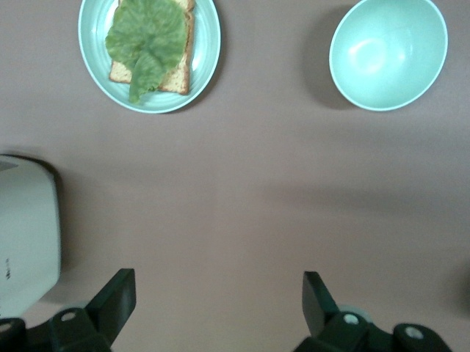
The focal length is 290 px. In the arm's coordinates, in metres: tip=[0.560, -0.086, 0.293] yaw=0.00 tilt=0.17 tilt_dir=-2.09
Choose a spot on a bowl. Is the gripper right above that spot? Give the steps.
Bowl: pixel (389, 47)
Where the gripper would land: (246, 174)
Offset right in the picture ~ 0.193 m
Offset up in the picture ~ 0.177 m
Picture right, in the arm's axes = (cos(yaw), sin(yaw)) = (cos(0.00), sin(0.00)) = (1.000, 0.000)
Picture up, in the arm's axes = (-sin(yaw), cos(yaw)) = (0.000, 1.000)
Move = offset right * picture right + offset up * picture up = 0.193 * (1.000, 0.000) + 0.177 * (0.000, 1.000) = (0.193, 0.177) m
Goal = tip + move = (0.560, -0.086) + (0.193, 0.177) = (0.753, 0.091) m
Distance to move = sqrt(0.193**2 + 0.177**2) = 0.262 m
Lined up (within 0.02 m)? 0.262 >= 0.02, so no
